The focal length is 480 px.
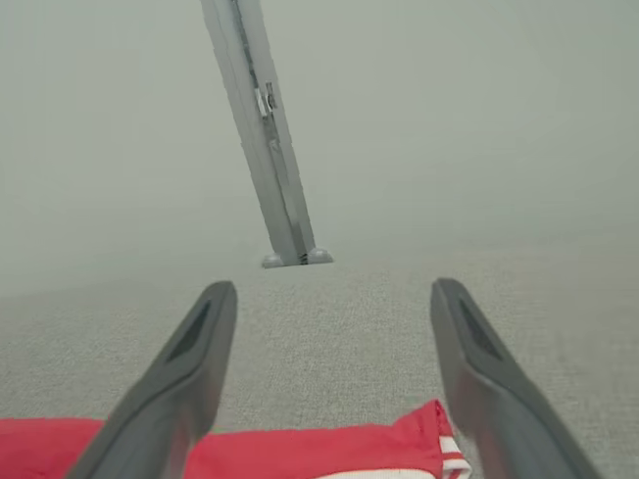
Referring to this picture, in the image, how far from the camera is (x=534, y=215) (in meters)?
0.66

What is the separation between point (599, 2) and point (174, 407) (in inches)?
25.19

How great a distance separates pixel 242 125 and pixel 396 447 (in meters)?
0.56

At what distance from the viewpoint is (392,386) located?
28.0cm

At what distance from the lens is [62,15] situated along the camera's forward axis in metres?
0.68

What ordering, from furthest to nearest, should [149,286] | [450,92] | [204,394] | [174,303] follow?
1. [450,92]
2. [149,286]
3. [174,303]
4. [204,394]

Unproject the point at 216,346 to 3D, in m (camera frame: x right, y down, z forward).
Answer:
(-0.019, 0.020, 0.089)

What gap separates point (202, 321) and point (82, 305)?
1.456ft

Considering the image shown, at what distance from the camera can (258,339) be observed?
35.1cm

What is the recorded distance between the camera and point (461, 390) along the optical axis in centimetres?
8.5

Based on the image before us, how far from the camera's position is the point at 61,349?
0.40 meters

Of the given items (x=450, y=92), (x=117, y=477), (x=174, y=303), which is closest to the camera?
(x=117, y=477)

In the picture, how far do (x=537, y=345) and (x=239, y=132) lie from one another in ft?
1.74

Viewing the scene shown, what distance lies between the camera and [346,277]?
1.368 ft

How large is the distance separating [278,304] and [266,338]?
4.7 cm

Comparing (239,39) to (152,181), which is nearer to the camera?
(239,39)

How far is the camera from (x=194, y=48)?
66.3 centimetres

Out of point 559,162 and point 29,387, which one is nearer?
point 29,387

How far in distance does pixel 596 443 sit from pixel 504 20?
0.50 m

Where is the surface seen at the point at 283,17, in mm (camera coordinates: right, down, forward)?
(-46, -287, 629)

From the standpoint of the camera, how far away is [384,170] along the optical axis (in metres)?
0.69

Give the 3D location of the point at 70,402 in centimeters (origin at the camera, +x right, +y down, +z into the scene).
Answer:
(-17.1, 11.1, 32.7)

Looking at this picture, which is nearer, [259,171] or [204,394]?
[204,394]
